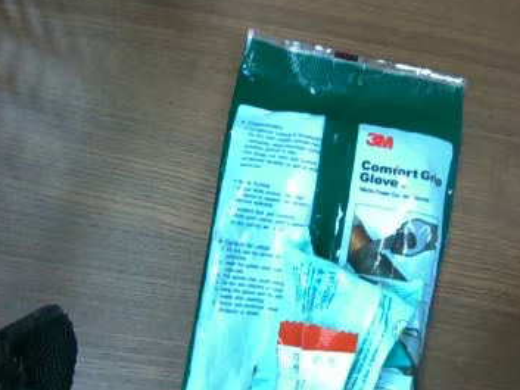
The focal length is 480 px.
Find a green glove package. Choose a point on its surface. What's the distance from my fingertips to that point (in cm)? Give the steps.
Where the fingertips would meet: pixel (320, 331), depth ~ 9.5 cm
Green glove package: pixel (338, 177), depth ~ 27.0 cm
Forward = object depth - fingertip depth = 27.0 - 9.5 = 17.5 cm
Right of the fingertips ~ 0.8 cm
Down from the fingertips ~ -2.6 cm
Distance = sqrt(forward**2 + right**2 + down**2) = sqrt(17.5**2 + 0.8**2 + (-2.6)**2) = 17.7 cm
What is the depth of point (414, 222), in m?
0.267
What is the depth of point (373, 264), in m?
0.264
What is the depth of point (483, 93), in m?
0.307
